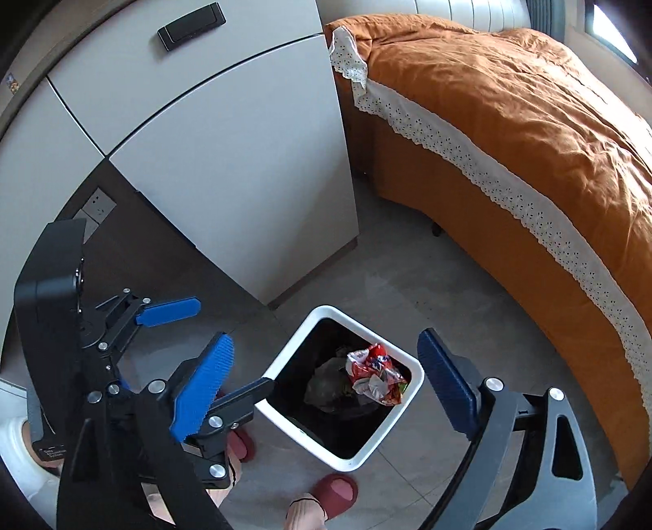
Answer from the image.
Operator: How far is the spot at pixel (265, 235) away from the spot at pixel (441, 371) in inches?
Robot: 16.8 inches
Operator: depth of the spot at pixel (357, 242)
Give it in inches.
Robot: 30.4 inches
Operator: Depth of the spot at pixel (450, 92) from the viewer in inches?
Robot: 12.1 inches
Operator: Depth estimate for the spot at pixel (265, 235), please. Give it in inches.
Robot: 18.3 inches
